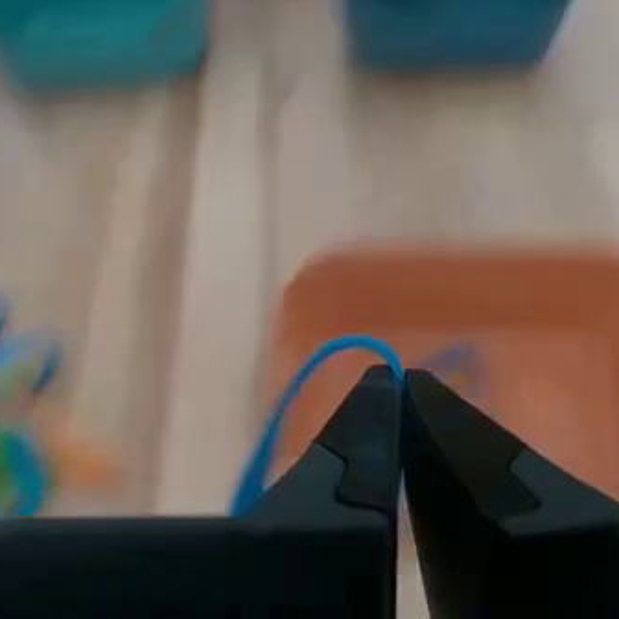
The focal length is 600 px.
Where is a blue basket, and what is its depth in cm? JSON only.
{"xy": [446, 11], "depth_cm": 40.1}
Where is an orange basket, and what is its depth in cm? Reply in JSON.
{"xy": [570, 325], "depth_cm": 27.2}
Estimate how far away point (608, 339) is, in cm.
26.3
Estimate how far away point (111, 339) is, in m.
0.29
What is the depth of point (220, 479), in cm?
25.2
